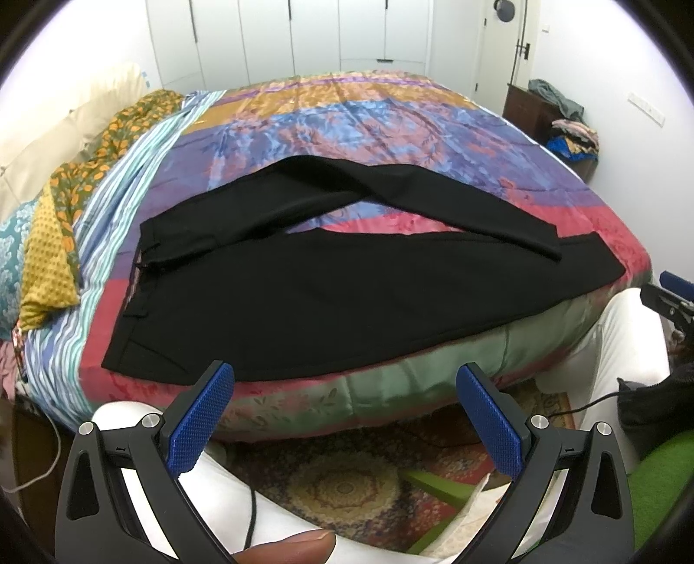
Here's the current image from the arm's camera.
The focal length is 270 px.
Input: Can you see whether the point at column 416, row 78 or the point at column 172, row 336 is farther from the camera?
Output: point at column 416, row 78
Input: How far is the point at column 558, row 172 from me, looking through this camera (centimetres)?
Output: 56.2
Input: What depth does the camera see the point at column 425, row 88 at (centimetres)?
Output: 103.0
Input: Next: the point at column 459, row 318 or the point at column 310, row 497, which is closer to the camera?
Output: point at column 459, row 318
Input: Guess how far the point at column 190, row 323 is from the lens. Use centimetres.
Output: 31.0
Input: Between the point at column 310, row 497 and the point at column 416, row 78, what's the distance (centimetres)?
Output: 201.7
